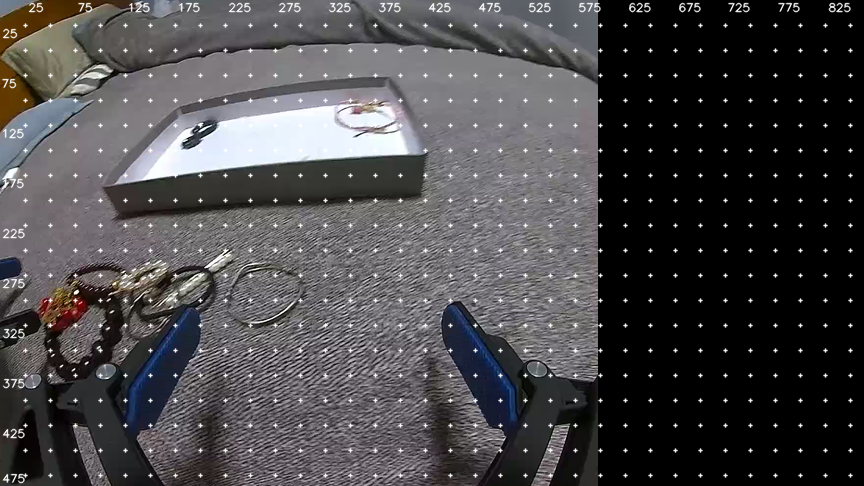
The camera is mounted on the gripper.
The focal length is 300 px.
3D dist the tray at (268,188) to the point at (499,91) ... 40.5 cm
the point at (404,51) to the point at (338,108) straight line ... 35.7 cm
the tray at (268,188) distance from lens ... 22.4 cm
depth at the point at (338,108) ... 33.9 cm
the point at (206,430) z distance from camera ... 12.7 cm
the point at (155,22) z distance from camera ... 90.3 cm
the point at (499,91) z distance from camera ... 34.7 cm
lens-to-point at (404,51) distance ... 52.4 cm
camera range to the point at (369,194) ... 22.0 cm
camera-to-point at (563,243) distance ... 15.3 cm
